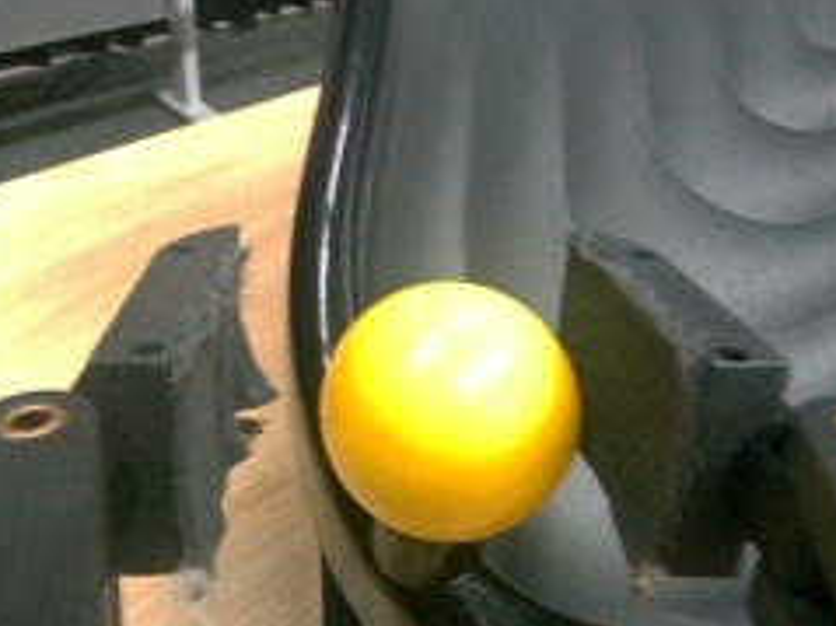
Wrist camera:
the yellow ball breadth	3 centimeters.
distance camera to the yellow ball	8 centimeters.
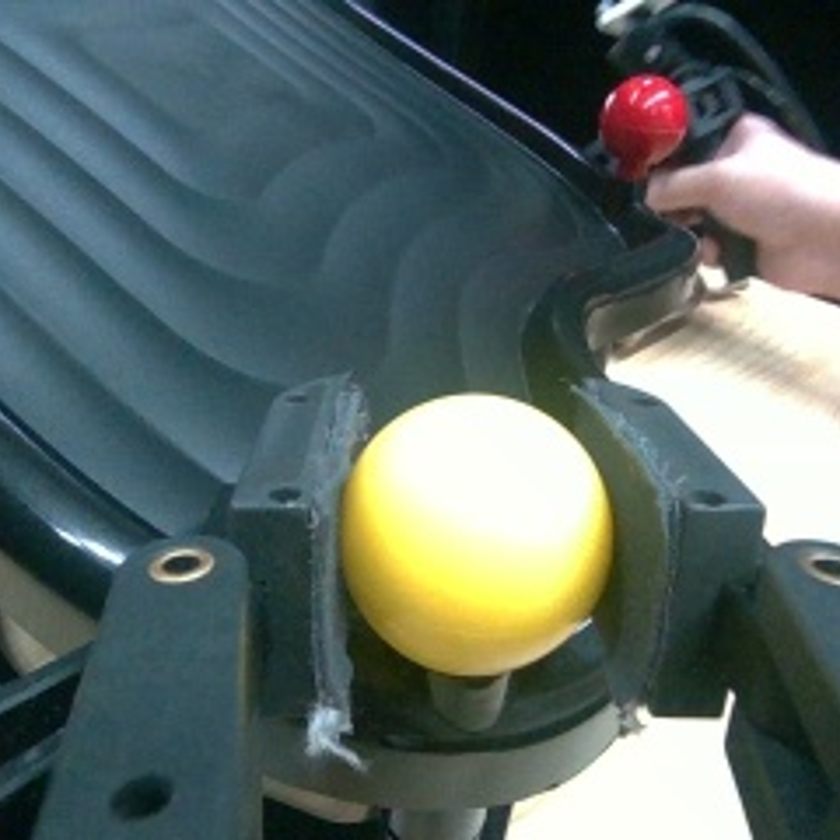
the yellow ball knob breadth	3 centimeters.
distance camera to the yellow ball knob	8 centimeters.
